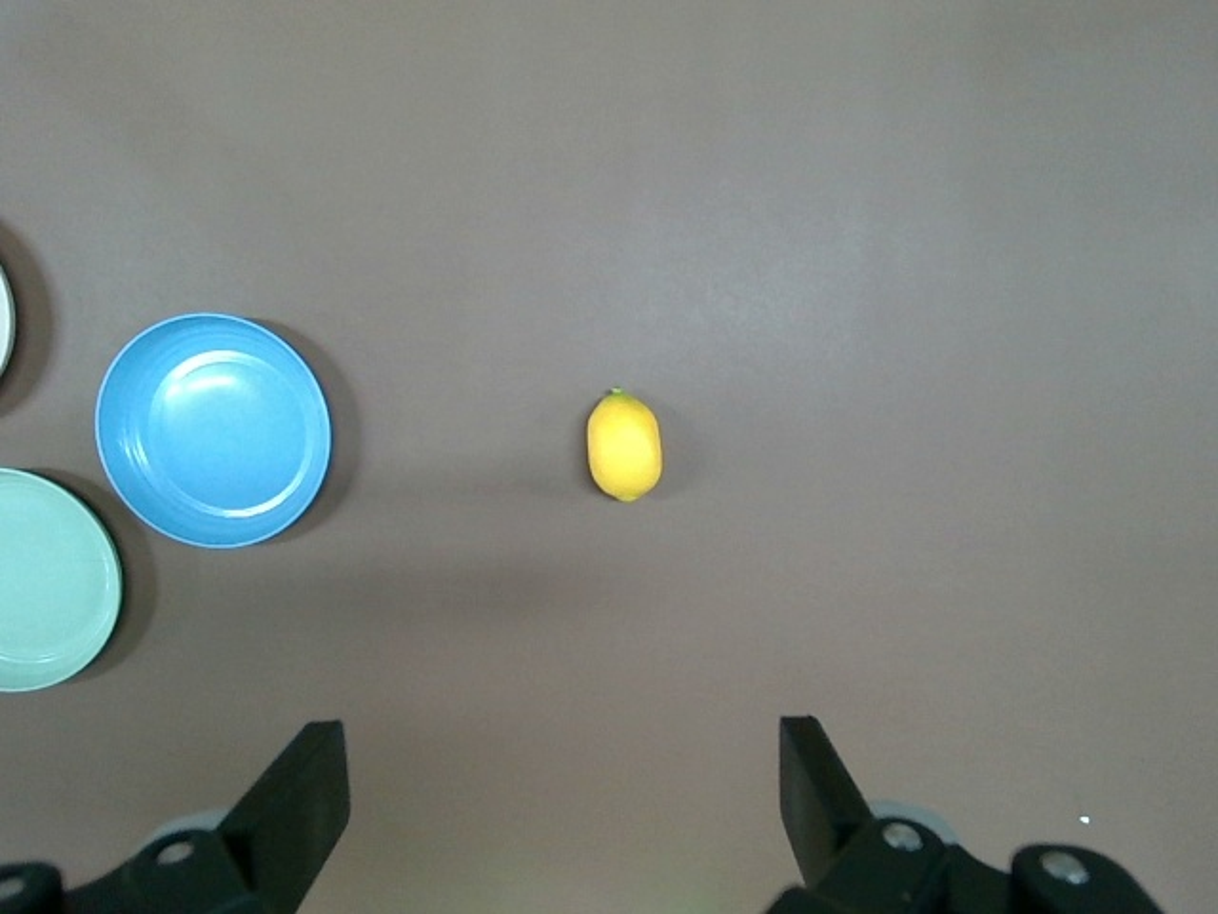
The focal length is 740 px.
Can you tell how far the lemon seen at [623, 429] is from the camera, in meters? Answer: 0.579
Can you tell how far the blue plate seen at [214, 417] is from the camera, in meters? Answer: 0.631
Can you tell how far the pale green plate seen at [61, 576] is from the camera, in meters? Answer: 0.642
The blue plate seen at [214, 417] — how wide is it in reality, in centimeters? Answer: 19.6
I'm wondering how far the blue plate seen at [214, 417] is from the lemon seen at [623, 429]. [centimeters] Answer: 35.6
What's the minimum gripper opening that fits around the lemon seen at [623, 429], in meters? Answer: 0.056
